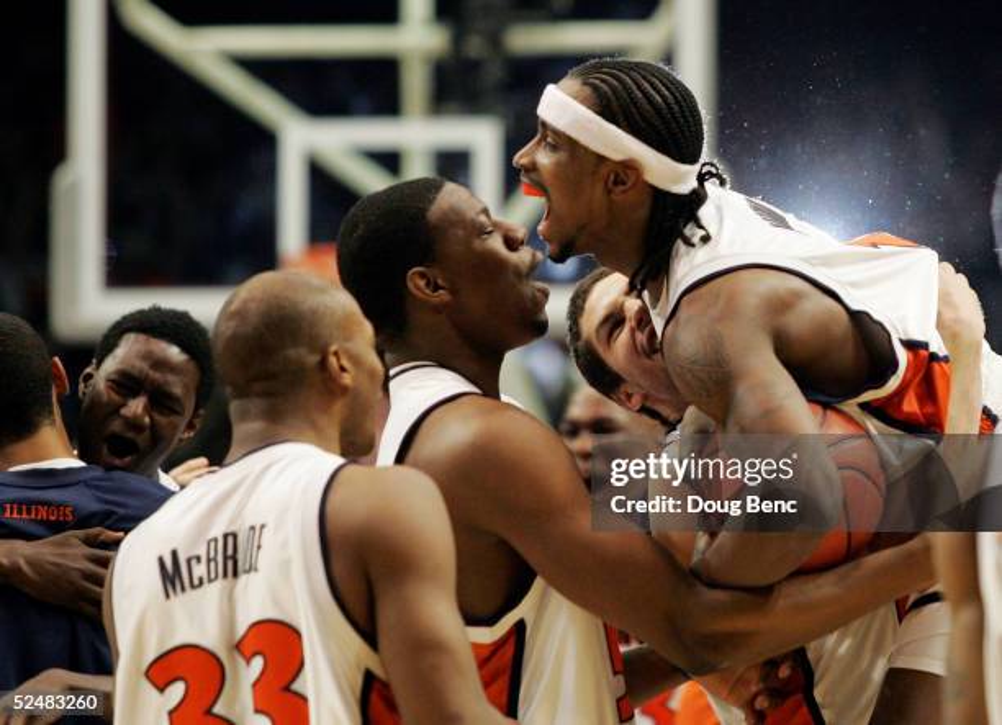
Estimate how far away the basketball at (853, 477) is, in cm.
606.2
